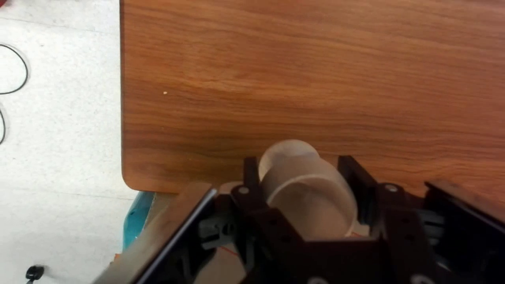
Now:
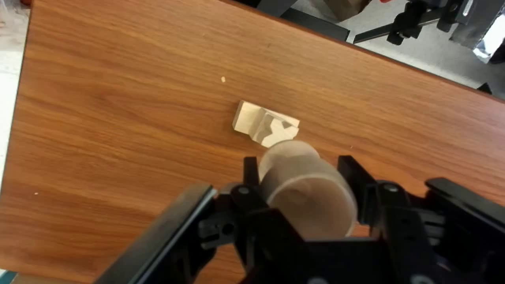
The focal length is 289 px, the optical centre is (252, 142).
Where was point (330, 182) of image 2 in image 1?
moved
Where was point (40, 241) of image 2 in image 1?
[177, 155]
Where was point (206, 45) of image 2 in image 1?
out of view
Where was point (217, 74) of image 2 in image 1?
out of view
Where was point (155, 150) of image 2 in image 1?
[307, 16]
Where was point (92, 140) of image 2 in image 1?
[226, 11]
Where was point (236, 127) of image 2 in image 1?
out of view
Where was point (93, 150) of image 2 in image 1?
[228, 26]
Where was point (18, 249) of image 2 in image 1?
[155, 167]
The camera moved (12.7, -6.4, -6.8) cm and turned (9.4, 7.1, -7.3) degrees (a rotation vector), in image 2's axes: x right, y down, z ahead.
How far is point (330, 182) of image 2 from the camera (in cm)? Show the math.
Same point in image 1: it moved, so can't triangulate
Depth ≈ 13.5 cm
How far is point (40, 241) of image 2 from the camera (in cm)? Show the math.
Same point in image 1: (177, 155)
Lens distortion: small
Without the rotation = (177, 155) rotated by (-9.4, -7.1, 7.3) degrees = (131, 192)
Disparity in x = 131 - 40 = 91 px
Pixels from centre = 131 - 252 = -121 px
Depth = (focal length × move right - pixels from centre × move ahead) / disparity = (289 × 12.7 - (-121) × (-6.8)) / 91 = (3670.3 - 822.8) / 91 = 2847.5 / 91 = 31.3 cm
